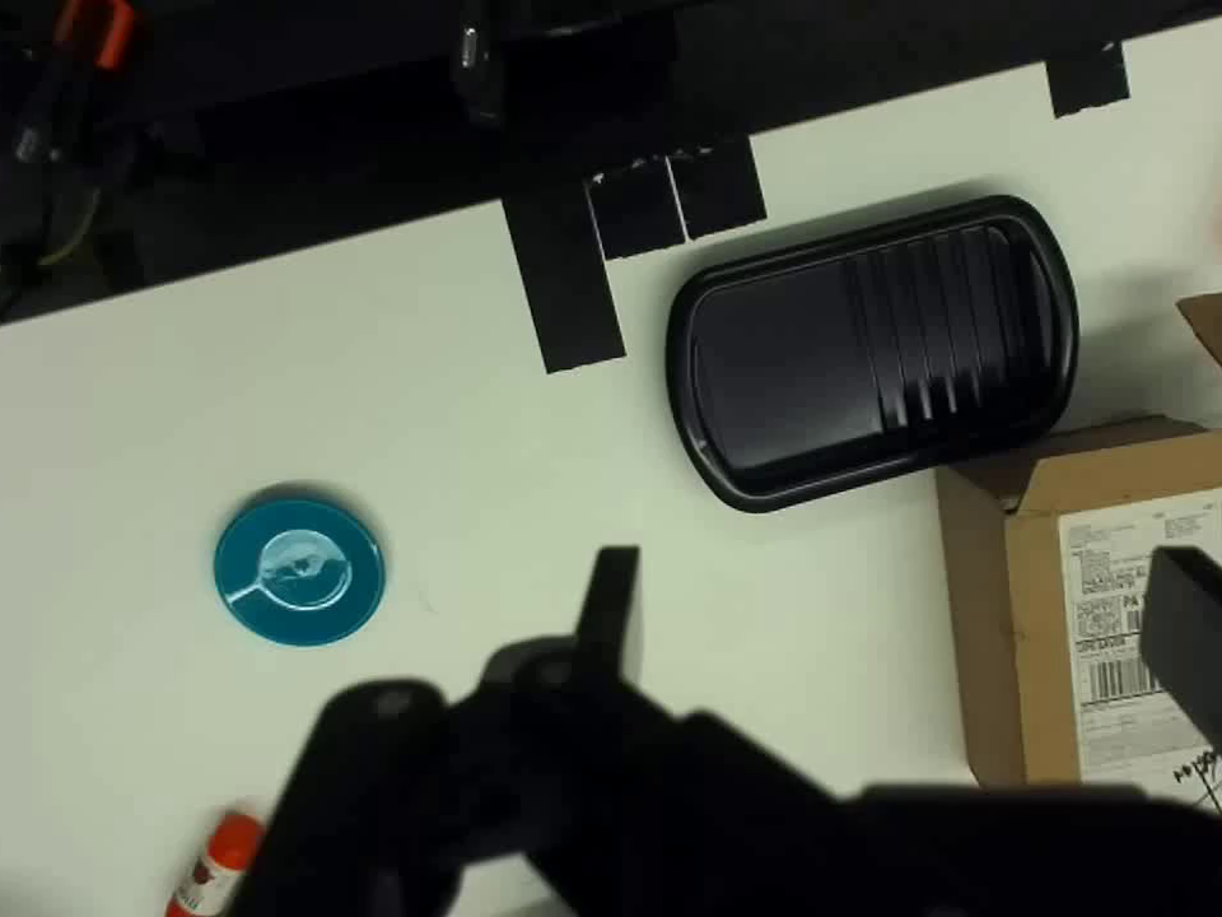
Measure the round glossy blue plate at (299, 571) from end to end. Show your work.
Real size ≈ 9.9 cm
Endpoints: (214, 572), (383, 572)
Apparent size = 383 - 214 = 169 px
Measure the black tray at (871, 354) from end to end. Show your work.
Real size ≈ 25.6 cm
Endpoints: (673, 406), (1075, 303)
Apparent size = √((1075 - 673)² + (406 - 303)²) = 415 px
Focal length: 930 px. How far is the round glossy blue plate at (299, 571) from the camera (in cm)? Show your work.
Depth = focal length · real size / apparent size = 930 · 9.9 / 169 = 54.5 cm
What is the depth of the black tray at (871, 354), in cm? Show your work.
Depth = focal length · real size / apparent size = 930 · 25.6 / 415 = 57.4 cm
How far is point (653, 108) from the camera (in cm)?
116.3
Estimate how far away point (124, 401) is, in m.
0.543
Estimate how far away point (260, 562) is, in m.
0.570
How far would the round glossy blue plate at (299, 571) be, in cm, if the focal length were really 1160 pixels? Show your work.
Depth = focal length · real size / apparent size = 1160 · 9.9 / 169 = 68.0 cm
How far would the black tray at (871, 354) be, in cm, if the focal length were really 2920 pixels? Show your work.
Depth = focal length · real size / apparent size = 2920 · 25.6 / 415 = 180.1 cm
